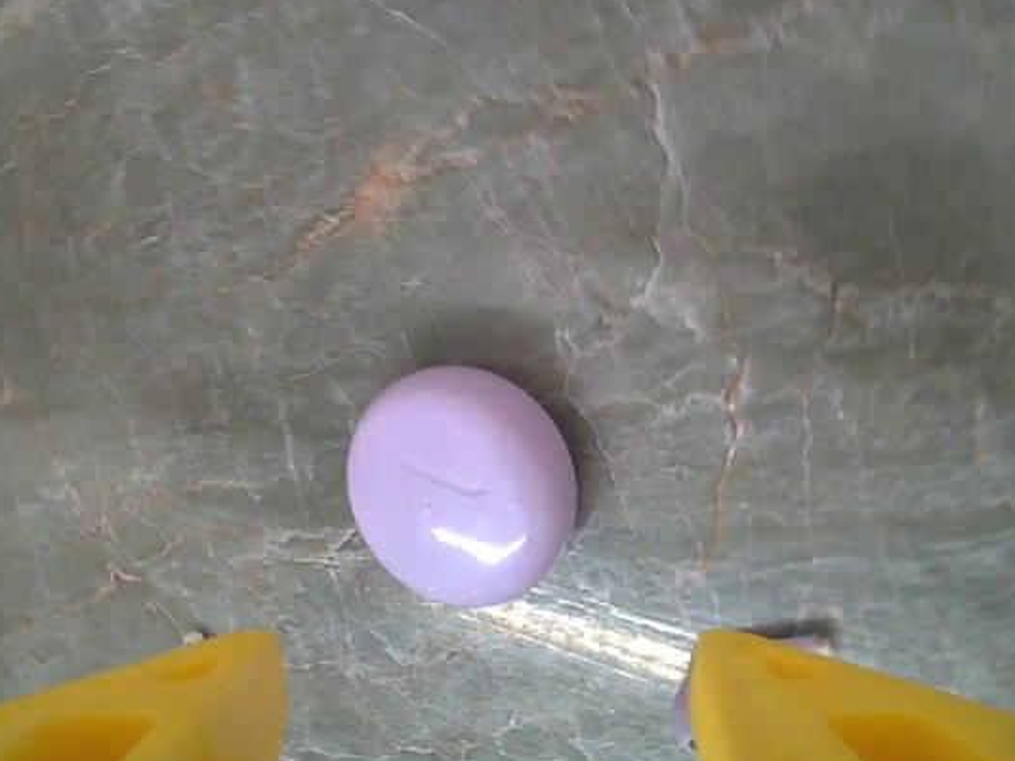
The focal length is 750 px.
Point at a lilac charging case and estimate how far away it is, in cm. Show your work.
Location: (462, 485)
Opposite edges: (375, 399), (548, 571)
Span in the image = sqrt((548 - 375)^2 + (571 - 399)^2) = 244 px
True span ≈ 4.8 cm
Depth = focal length * true span / span in the image = 750 * 4.8 / 244 = 14.8 cm
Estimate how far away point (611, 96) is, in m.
0.135
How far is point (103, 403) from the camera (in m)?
0.215
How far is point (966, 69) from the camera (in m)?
0.111
